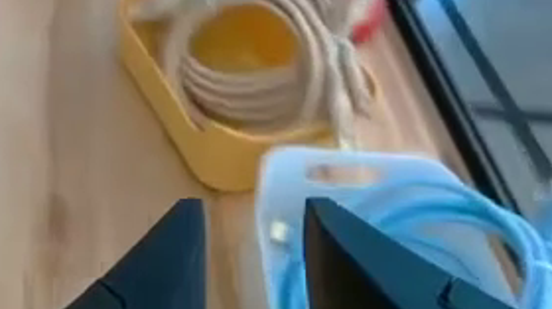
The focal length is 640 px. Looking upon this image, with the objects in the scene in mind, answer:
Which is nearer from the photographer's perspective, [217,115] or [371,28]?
[217,115]

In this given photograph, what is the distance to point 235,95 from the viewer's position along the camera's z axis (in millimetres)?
458

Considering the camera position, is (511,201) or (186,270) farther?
(511,201)

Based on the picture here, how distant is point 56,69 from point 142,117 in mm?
80

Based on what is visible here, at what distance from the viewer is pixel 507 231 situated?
0.382m

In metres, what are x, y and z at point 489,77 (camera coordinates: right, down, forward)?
(0.733, -0.269, 2.294)

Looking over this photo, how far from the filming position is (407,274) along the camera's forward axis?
8.2cm

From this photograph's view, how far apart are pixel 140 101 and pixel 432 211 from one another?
0.235 metres

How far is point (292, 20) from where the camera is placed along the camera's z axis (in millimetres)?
434

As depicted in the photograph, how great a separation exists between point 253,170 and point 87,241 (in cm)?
11.9

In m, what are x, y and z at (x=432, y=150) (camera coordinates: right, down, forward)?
(0.135, -0.004, 0.578)

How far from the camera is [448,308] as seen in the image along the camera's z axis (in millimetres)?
73

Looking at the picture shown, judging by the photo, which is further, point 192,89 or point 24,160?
point 192,89

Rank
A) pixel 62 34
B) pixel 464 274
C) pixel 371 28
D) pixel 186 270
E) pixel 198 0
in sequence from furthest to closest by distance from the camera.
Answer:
pixel 371 28, pixel 62 34, pixel 198 0, pixel 464 274, pixel 186 270

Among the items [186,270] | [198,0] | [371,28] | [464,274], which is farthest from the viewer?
[371,28]

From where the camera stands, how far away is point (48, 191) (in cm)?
42.0

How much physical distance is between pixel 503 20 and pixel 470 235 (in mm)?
2374

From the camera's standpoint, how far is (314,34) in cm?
43.2

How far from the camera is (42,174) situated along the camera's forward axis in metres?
0.426

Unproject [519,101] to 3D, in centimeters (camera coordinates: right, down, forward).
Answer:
(81.8, -18.4, 225.8)

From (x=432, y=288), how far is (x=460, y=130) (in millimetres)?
535

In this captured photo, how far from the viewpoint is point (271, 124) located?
451mm

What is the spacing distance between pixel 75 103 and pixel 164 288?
17.01 inches
